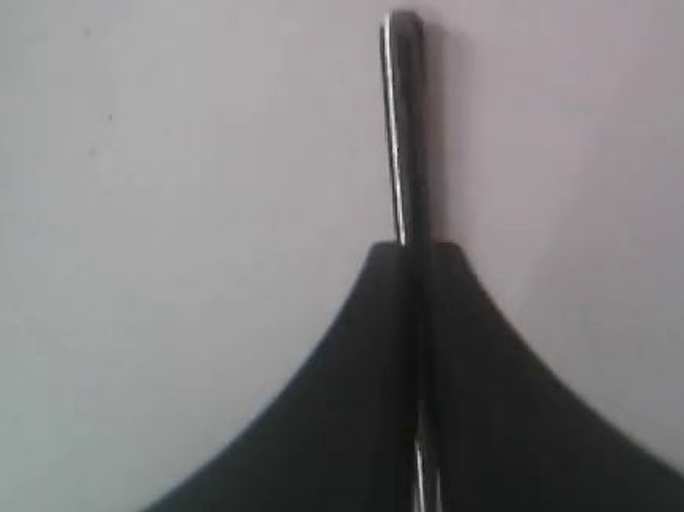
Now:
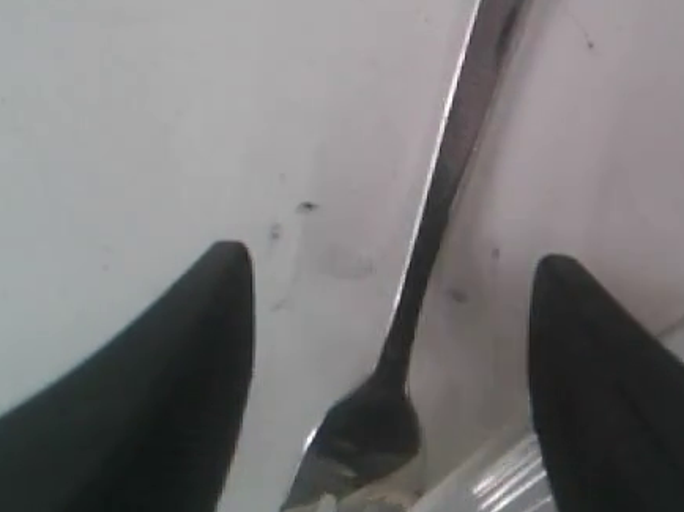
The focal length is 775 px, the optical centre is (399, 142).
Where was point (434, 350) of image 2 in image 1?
out of view
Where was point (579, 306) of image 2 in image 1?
on the gripper
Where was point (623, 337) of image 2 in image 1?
on the gripper
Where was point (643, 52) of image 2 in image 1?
out of view
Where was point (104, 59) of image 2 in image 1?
out of view
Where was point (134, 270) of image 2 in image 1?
out of view
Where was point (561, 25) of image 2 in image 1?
out of view
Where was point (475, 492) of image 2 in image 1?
out of view
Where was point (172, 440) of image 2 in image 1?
on the gripper
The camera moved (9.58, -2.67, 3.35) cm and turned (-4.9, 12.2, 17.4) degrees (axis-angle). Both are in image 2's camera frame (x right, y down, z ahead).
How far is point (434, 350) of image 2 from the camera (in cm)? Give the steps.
In image 1: out of view, so can't triangulate
Estimated depth ≈ 15.6 cm
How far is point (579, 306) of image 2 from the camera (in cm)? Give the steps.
In image 1: it moves with the camera, so can't triangulate
Estimated depth ≈ 10.8 cm
